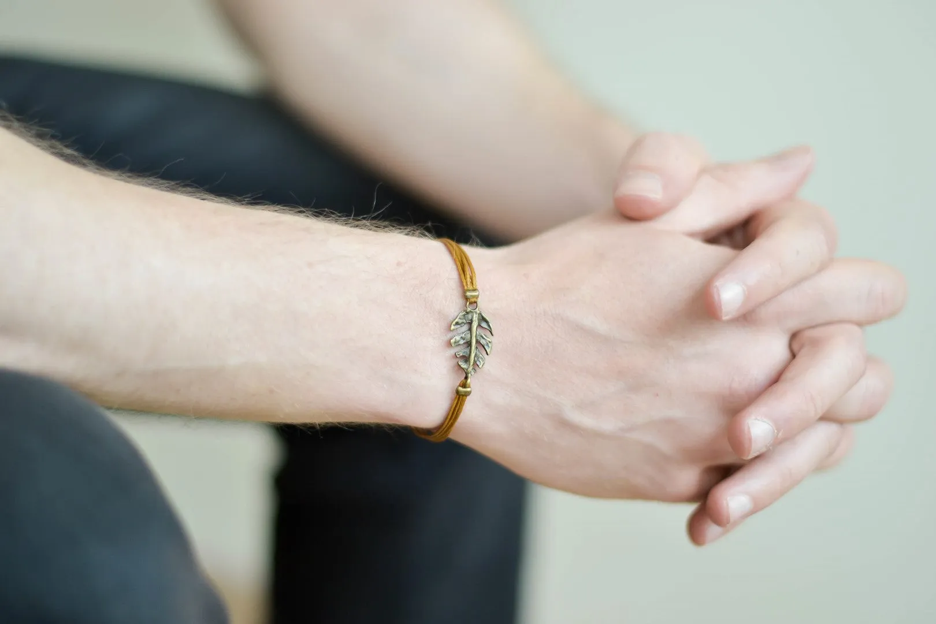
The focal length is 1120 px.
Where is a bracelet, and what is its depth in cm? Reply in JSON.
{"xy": [465, 341], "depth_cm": 37.1}
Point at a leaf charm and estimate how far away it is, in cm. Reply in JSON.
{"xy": [472, 340], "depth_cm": 36.8}
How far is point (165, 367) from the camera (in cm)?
33.9
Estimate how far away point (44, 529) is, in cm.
23.8
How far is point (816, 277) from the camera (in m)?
0.395
